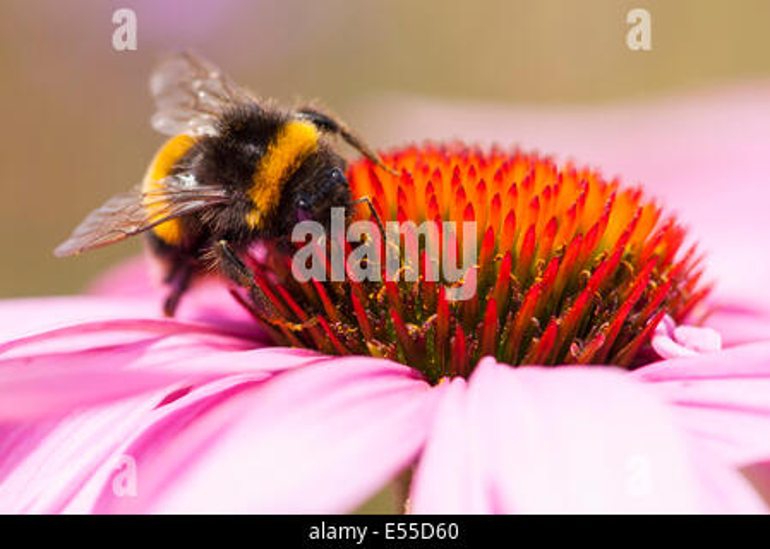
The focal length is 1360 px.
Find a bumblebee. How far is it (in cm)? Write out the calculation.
Position in the image: (223, 177)
Edges: (59, 256), (340, 122)
Apparent size = √((340 - 59)² + (256 - 122)²) = 311 px
Actual size ≈ 2.2 cm
Depth = focal length · actual size / apparent size = 1360 · 2.2 / 311 = 9.6 cm
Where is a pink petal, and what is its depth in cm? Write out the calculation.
Position in the image: (285, 445)
Edges: (103, 493), (439, 393)
Apparent size = √((439 - 103)² + (493 - 393)²) = 351 px
Actual size ≈ 2.0 cm
Depth = focal length · actual size / apparent size = 1360 · 2.0 / 351 = 7.7 cm
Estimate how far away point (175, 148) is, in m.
0.10
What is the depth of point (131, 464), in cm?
8.1
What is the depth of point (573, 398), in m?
0.08
